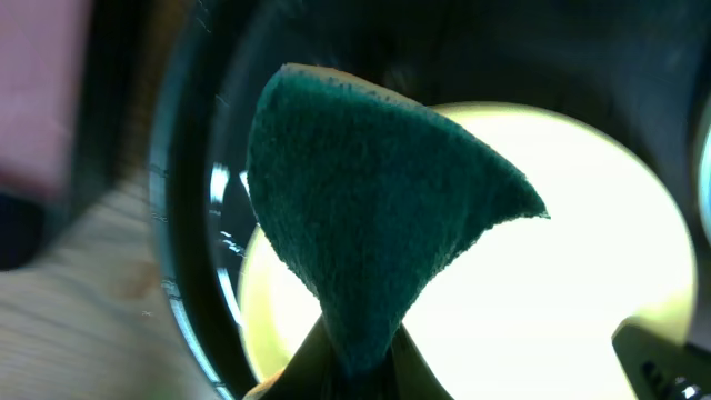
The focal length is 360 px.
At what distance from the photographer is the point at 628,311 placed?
164 millimetres

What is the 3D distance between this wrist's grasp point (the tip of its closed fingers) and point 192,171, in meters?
0.10

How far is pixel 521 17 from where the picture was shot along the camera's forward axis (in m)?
0.13

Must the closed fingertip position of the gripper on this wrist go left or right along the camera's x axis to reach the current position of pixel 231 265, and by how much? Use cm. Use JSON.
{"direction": "left", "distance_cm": 5.8}

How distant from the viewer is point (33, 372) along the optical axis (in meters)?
0.20

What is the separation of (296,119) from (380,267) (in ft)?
0.12

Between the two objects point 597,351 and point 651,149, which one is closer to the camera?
point 651,149

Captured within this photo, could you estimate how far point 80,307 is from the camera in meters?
0.18

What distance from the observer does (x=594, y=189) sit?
0.503 feet

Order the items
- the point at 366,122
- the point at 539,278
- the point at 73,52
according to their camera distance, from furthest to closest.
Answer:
the point at 539,278
the point at 73,52
the point at 366,122

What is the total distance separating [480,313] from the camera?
0.17 m

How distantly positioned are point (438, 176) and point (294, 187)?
0.03 m

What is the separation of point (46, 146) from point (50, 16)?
0.05 meters

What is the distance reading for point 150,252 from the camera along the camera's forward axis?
0.549 feet

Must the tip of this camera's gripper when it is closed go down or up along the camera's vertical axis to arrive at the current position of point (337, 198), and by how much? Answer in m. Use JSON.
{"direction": "up", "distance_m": 0.034}

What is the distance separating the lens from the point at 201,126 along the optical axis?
0.453 feet

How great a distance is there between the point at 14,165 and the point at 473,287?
0.670ft

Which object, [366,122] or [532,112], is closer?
[366,122]

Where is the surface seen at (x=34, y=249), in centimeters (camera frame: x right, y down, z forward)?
(-13.1, 2.0, 14.4)

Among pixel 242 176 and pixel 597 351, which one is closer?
pixel 242 176

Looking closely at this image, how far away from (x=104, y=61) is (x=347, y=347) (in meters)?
0.14

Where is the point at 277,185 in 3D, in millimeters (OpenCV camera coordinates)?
(-19, -4, 83)

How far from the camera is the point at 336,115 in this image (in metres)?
0.08

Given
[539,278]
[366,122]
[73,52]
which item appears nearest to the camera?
[366,122]

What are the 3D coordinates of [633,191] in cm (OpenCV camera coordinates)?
(11.3, -0.4, 14.7)

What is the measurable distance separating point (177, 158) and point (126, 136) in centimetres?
2.6

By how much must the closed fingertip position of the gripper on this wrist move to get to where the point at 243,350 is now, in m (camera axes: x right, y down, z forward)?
(-0.057, 0.042, 0.085)
